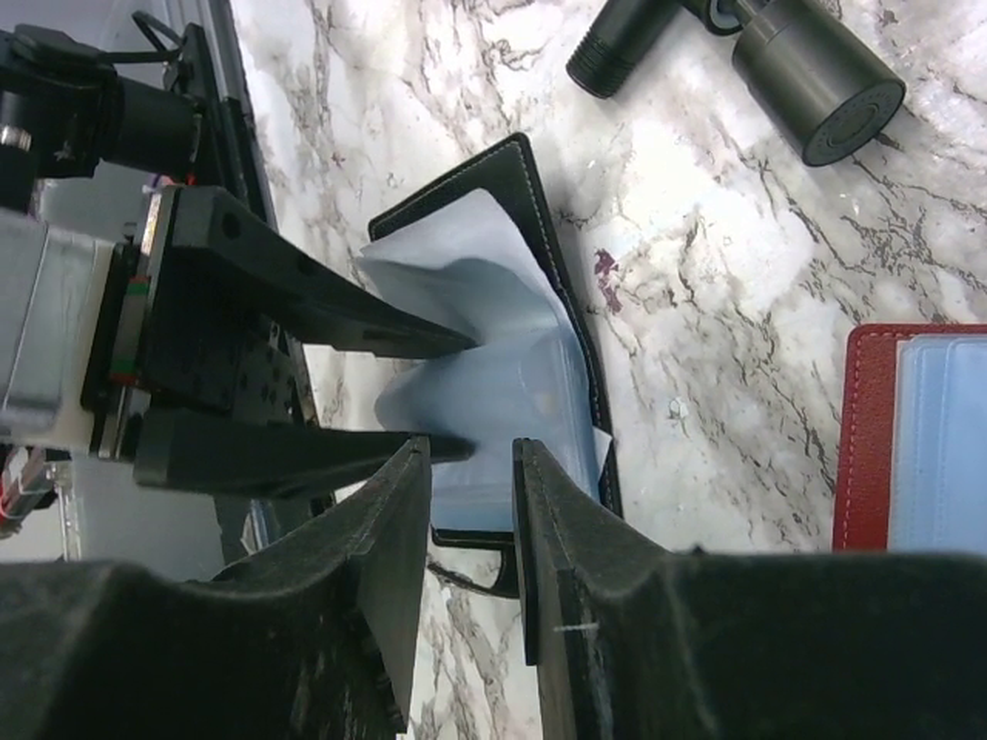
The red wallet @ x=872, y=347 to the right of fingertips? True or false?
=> True.
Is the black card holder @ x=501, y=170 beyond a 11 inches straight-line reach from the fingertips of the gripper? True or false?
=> False.
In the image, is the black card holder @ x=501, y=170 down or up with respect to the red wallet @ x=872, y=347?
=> Up.
